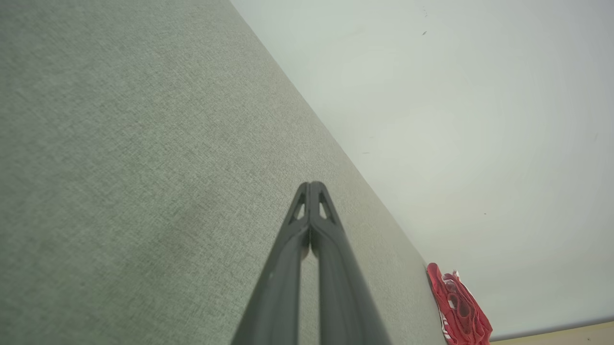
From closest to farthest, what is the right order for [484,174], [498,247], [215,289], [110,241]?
[110,241] → [215,289] → [484,174] → [498,247]

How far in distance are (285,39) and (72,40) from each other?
0.46 meters

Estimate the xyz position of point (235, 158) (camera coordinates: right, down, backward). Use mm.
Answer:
(-63, -21, -204)

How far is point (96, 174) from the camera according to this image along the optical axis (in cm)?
12.1

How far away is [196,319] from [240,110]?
0.19 meters

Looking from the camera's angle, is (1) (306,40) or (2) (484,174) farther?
(2) (484,174)

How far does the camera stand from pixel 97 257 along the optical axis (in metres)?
0.11

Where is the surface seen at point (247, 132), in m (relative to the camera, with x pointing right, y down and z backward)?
(-0.060, -0.052, -0.234)

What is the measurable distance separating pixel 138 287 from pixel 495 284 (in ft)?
4.03

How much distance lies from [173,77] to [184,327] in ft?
0.61

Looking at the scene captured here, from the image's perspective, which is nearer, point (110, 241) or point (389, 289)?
point (110, 241)

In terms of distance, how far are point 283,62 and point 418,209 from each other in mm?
596

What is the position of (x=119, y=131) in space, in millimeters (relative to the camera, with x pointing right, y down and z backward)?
(-117, -32, -139)

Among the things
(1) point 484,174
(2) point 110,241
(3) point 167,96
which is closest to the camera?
(2) point 110,241

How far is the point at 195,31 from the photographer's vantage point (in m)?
0.25

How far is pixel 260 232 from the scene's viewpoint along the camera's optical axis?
7.58 inches

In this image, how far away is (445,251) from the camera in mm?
840

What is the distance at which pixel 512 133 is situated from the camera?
577mm

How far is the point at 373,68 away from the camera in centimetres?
53.6

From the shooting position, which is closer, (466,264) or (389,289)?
(389,289)

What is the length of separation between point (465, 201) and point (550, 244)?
1.294ft

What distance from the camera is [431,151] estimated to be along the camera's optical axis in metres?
0.63

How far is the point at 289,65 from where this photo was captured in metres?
0.55
